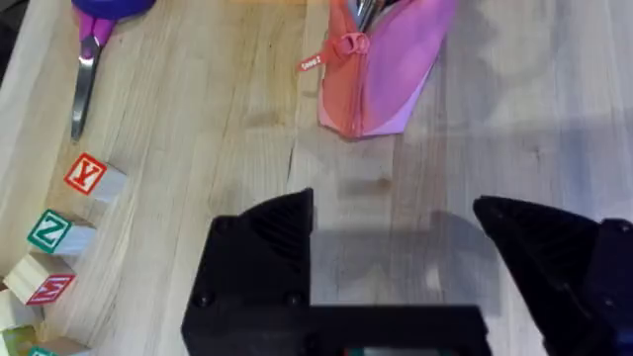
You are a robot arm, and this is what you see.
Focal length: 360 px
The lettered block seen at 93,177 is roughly 3 cm across.
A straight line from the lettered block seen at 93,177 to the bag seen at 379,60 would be 25 cm long.
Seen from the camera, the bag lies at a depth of 26 cm.
